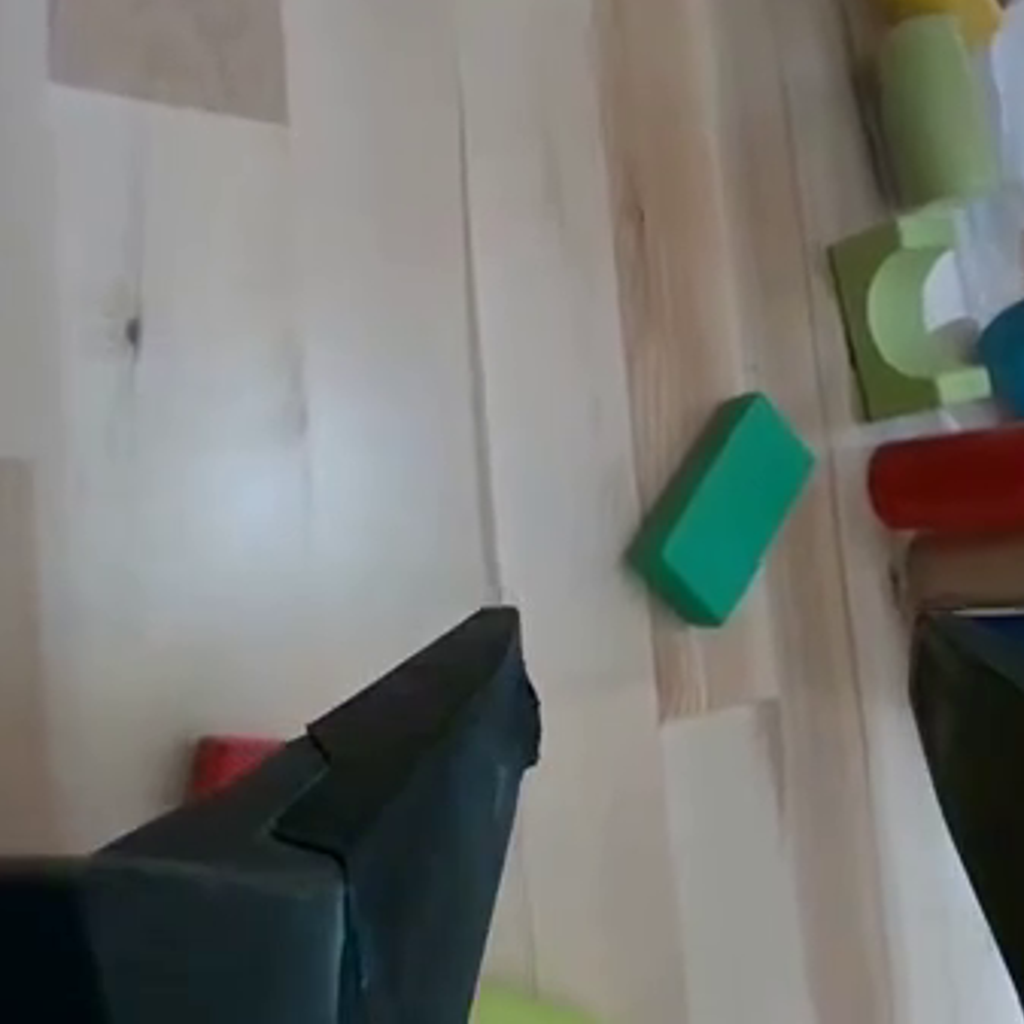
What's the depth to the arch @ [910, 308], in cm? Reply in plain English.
The distance from the camera to the arch @ [910, 308] is 32.4 centimetres.
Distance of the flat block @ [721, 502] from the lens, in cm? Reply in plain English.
The depth of the flat block @ [721, 502] is 26.1 centimetres.
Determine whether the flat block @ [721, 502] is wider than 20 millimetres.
yes
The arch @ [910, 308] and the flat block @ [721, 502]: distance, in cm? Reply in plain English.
Taking depth into account, the arch @ [910, 308] and the flat block @ [721, 502] are 11.1 centimetres apart.
